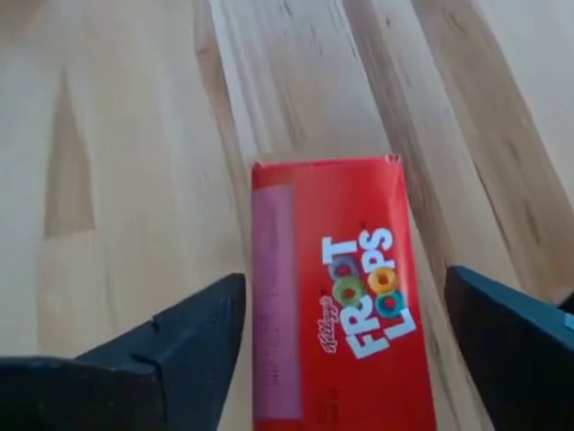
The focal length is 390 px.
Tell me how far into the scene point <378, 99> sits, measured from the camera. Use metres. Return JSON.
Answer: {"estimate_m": 0.240}
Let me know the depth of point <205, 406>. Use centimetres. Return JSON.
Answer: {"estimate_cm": 7.9}
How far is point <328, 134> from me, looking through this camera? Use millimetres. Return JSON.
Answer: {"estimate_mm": 237}
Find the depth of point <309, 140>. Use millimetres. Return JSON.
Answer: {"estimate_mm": 238}
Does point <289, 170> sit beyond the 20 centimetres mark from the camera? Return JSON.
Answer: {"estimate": false}
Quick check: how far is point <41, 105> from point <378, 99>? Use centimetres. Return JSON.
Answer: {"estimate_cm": 22.0}
